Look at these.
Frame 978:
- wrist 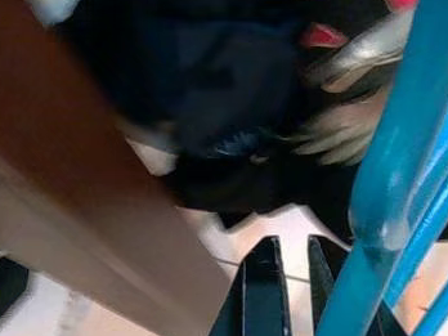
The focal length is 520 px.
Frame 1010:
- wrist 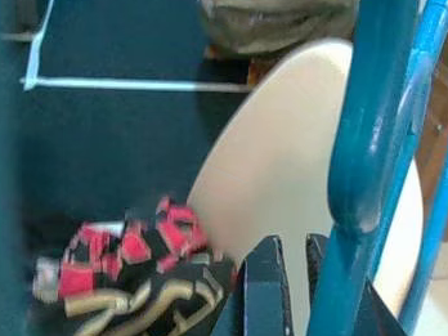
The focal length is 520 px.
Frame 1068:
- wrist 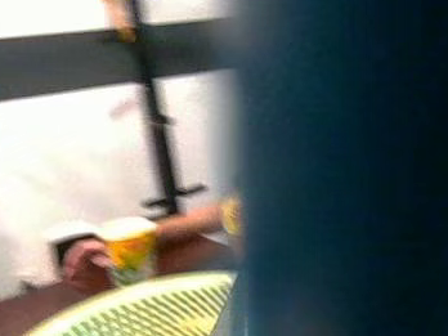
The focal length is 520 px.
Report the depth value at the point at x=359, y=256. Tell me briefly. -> Somewhere near 6.8 centimeters.
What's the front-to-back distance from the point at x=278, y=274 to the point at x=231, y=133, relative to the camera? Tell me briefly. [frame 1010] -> Just about 38.5 centimeters.
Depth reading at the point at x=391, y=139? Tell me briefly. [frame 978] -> 5.9 centimeters from the camera.
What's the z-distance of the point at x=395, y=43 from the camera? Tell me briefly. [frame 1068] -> 6.1 centimeters.
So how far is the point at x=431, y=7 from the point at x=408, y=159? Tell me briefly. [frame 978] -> Just about 1.7 centimeters.
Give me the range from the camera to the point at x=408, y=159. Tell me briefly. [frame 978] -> Roughly 5.8 centimeters from the viewpoint.
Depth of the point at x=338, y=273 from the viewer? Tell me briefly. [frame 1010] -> Somewhere near 6.9 centimeters.
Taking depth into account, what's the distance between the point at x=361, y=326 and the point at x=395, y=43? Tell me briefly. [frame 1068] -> My estimate is 3.8 centimeters.
